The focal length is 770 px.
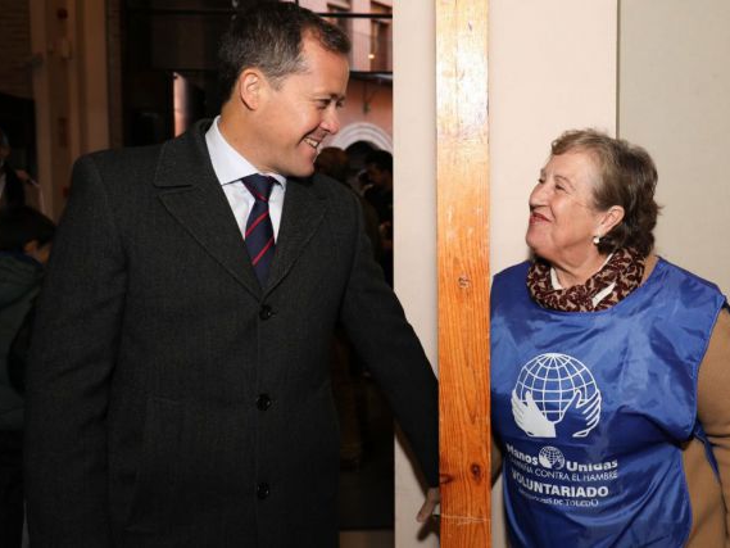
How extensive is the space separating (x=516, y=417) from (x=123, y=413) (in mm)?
834

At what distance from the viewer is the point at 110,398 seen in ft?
5.25

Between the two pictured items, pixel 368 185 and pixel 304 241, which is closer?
pixel 304 241

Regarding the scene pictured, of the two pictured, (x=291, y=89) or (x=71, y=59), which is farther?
(x=71, y=59)

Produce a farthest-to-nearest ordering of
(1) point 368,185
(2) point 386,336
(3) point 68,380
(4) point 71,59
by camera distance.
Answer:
(4) point 71,59 → (1) point 368,185 → (2) point 386,336 → (3) point 68,380

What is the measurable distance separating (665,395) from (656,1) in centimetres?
106

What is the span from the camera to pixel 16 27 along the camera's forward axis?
9845 millimetres

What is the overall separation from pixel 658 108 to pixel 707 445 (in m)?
0.89

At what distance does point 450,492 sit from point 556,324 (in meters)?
0.43

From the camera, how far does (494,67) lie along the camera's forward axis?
2.01m

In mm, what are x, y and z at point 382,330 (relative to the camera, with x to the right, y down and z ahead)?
(44, 137, 1872)

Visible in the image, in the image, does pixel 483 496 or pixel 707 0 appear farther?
pixel 707 0

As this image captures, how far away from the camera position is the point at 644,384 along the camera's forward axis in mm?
1603

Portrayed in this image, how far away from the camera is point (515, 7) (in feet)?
6.54

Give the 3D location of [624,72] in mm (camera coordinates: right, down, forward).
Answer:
(687, -534, 2012)

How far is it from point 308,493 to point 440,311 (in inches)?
20.5

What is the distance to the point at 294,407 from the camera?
166cm

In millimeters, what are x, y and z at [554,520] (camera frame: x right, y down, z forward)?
(419, 543, 1680)

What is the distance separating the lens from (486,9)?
148 centimetres

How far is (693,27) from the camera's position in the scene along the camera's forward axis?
6.58 ft

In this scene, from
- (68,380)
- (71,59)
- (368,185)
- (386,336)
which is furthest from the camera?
(71,59)

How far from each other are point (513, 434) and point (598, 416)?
0.66ft

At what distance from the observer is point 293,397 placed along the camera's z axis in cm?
166
